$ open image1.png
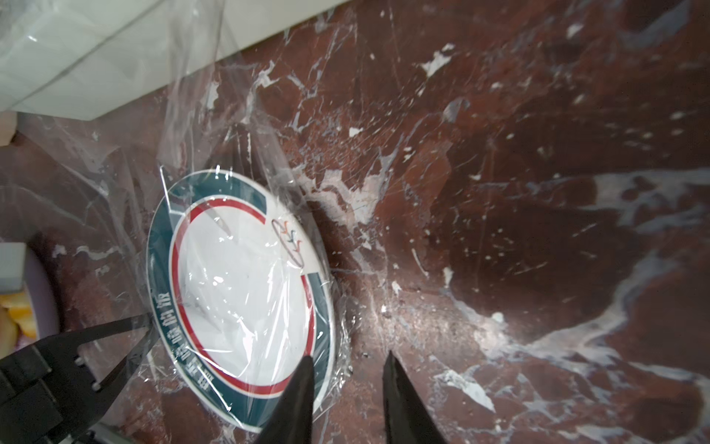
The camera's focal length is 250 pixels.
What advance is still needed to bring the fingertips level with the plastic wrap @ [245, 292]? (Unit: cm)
8.3 centimetres

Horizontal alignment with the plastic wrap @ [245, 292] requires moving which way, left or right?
left

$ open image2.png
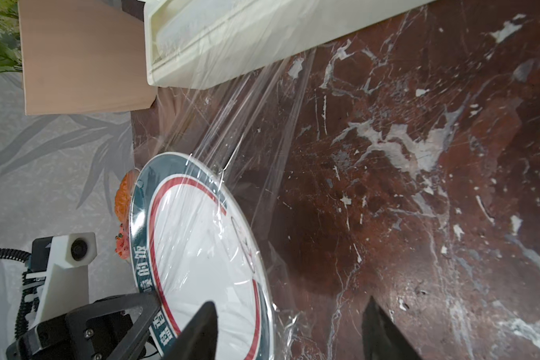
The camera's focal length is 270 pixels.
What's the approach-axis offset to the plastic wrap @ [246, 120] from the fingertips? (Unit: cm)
24.0 centimetres

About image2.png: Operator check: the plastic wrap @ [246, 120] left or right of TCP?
left

